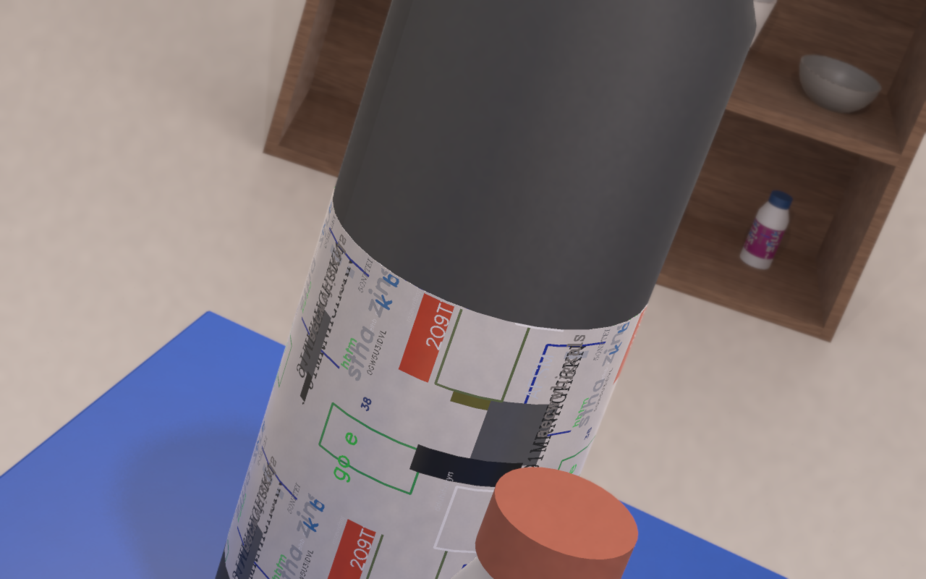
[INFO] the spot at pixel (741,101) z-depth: 241.2cm.
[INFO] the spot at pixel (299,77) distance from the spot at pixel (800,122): 63.3cm.
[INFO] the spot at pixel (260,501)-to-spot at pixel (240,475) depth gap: 13.4cm.
